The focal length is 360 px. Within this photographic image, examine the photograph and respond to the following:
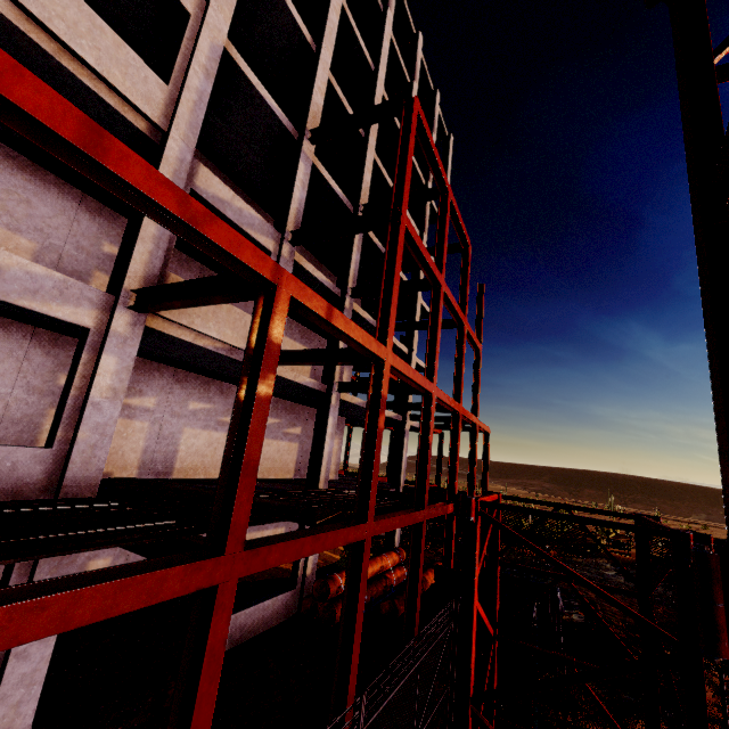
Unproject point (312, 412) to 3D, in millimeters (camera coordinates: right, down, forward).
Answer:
(-2810, 2625, 19766)

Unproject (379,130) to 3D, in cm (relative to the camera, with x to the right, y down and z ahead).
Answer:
(89, -1350, 2102)

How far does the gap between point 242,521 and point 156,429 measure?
29.5 feet

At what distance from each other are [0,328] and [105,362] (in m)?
4.24

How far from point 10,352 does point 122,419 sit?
3237 mm

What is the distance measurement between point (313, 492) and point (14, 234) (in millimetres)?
10288

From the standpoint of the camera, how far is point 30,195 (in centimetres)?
918

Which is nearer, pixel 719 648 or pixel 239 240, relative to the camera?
pixel 719 648

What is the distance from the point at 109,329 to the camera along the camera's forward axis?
6.97m

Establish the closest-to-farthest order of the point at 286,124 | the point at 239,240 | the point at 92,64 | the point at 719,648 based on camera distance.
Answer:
1. the point at 719,648
2. the point at 239,240
3. the point at 92,64
4. the point at 286,124

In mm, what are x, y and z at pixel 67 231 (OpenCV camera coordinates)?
(-8045, -3598, 9883)

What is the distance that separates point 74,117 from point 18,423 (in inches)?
358

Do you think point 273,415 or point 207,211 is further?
point 273,415

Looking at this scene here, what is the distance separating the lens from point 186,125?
844cm

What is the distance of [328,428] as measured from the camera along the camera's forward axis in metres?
13.6

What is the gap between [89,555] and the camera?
10305mm

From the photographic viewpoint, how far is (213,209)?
943 centimetres

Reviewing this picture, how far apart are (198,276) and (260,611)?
11.3 meters

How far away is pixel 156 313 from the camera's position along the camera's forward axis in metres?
7.98

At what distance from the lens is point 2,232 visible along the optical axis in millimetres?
8727

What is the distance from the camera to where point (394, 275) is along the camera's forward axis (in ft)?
30.7

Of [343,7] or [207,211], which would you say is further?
[343,7]

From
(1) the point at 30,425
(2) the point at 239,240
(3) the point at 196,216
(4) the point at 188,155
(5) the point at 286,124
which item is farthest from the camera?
(5) the point at 286,124
